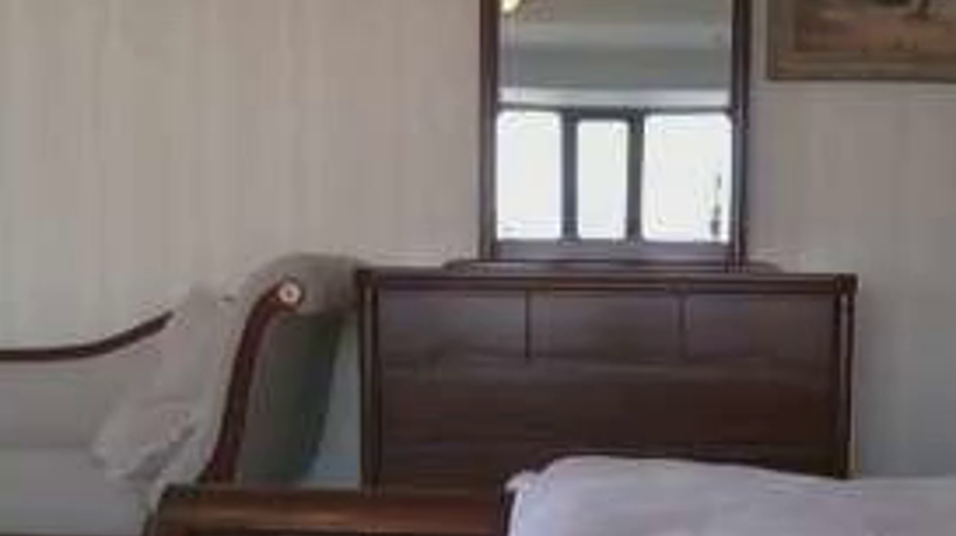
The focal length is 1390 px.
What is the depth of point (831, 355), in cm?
322.3
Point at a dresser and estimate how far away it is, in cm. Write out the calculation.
Position in the image: (502, 369)
Edge pixels: (362, 374), (849, 374)
Span in the image = 849 - 362 = 487 px
True span ~ 113.7 cm
Distance from the camera = focal length * true span / span in the image = 1390 * 113.7 / 487 = 324.5 cm
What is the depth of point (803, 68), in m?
3.600
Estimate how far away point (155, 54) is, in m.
3.623
